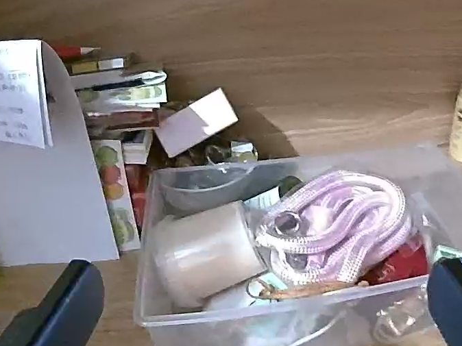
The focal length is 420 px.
- Where in the image do you see the cream-coloured roll, and how far from the camera (in millimeters)?
- (197, 252), 262 millimeters
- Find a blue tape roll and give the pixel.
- This photo doesn't show any blue tape roll.
